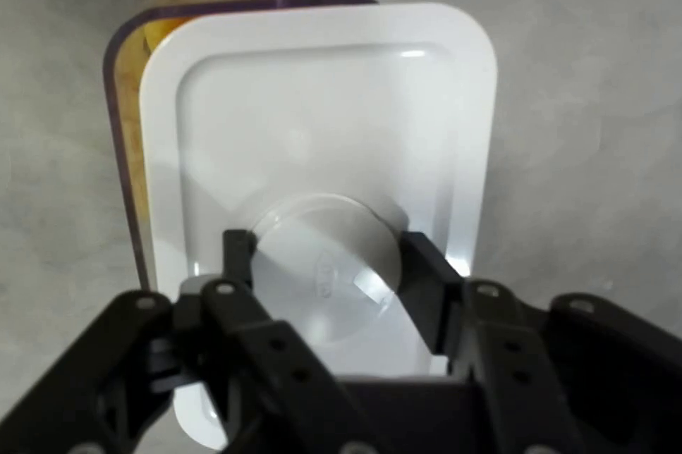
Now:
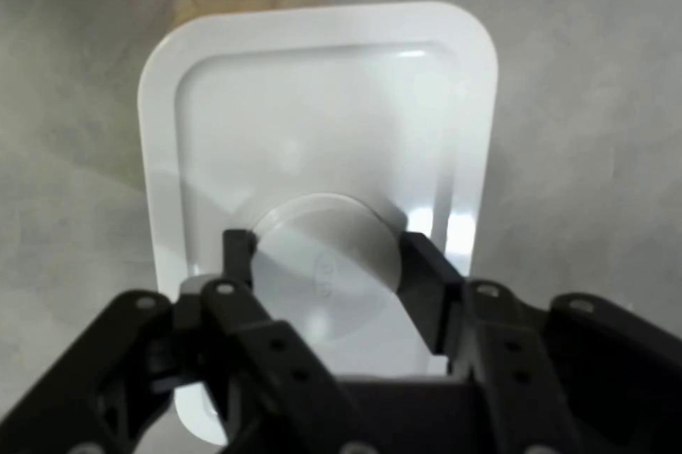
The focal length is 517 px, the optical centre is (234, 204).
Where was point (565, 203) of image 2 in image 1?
[555, 197]
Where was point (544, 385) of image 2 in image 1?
on the gripper
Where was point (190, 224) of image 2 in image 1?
moved
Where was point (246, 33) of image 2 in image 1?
moved
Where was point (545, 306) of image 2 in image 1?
on the gripper
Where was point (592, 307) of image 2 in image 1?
on the gripper
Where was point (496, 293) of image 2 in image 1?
on the gripper
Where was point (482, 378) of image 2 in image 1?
on the gripper
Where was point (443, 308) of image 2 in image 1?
on the gripper
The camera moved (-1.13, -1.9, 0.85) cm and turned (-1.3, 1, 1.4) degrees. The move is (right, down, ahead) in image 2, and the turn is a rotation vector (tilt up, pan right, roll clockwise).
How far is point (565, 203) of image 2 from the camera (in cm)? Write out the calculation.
Match in image 1: (555, 197)
Lens distortion: small
With the camera's turn undone = (555, 197) rotated by (1.3, -1, -1.4) degrees = (542, 178)
Disparity in y = 178 − 203 = -25 px
Pixels from centre = 178 − 204 = -26 px
Depth = (focal length × move down − pixels from centre × move ahead) ÷ disparity = (517 × (-1.9) − (-26) × 0.85) ÷ (-25) = (-982.3 − (-22.1)) ÷ (-25) = -960.2 ÷ (-25) = 38.4 cm
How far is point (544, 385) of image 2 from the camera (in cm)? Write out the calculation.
Match in image 1: it moves with the camera, so can't triangulate
Estimated depth ≈ 8.6 cm
